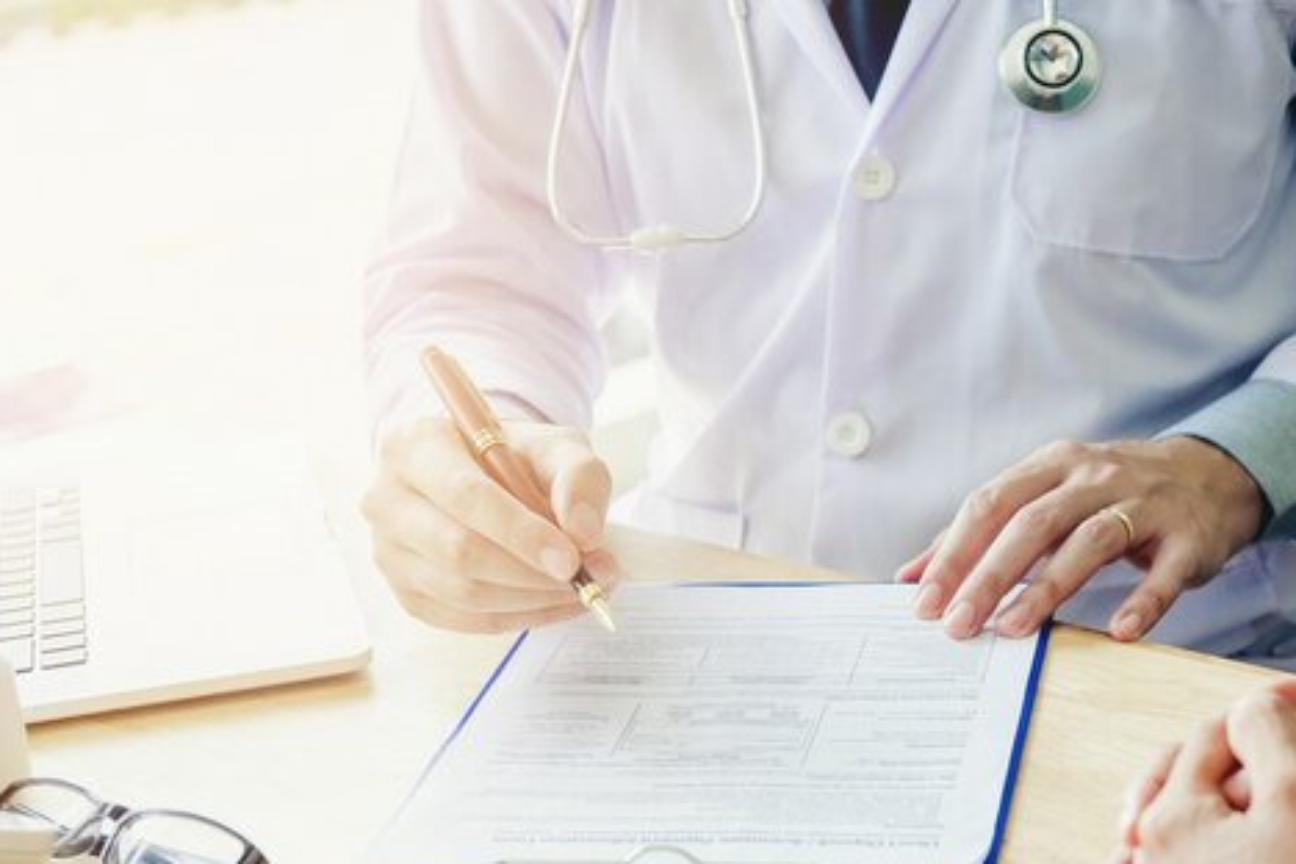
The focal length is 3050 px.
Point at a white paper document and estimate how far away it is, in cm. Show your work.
Pixel: (726, 740)
Edges: (422, 779), (1020, 713)
Size in pixels = sqrt((1020 - 422)^2 + (779 - 713)^2) = 602 px
Actual size: about 21.9 cm
Depth = focal length * actual size / size in pixels = 3050 * 21.9 / 602 = 111.0 cm
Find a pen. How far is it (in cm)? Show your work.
Pixel: (502, 458)
Edges: (427, 347), (616, 630)
Size in pixels = sqrt((616 - 427)^2 + (630 - 347)^2) = 340 px
Actual size: about 13.8 cm
Depth = focal length * actual size / size in pixels = 3050 * 13.8 / 340 = 123.8 cm
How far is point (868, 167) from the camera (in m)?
1.334
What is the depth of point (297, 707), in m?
1.204
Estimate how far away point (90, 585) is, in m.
1.294
